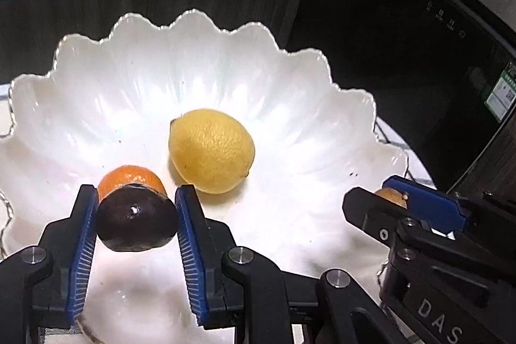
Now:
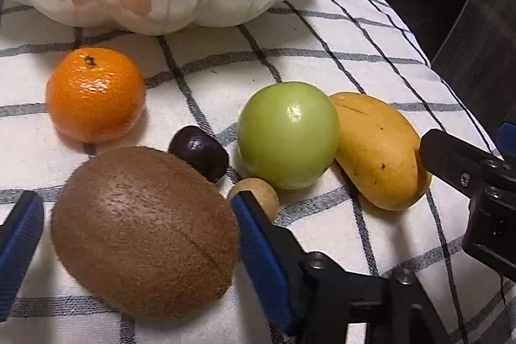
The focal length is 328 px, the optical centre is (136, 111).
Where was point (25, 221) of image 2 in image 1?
on the gripper
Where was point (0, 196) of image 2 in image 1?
out of view
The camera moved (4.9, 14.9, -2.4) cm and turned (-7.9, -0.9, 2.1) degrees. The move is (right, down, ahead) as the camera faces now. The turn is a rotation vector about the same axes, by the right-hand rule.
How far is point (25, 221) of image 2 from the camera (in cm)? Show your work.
In image 1: it moves with the camera, so can't triangulate
Depth by eye: about 9.6 cm
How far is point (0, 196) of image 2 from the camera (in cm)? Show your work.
In image 1: out of view, so can't triangulate
Depth by eye: about 14.0 cm
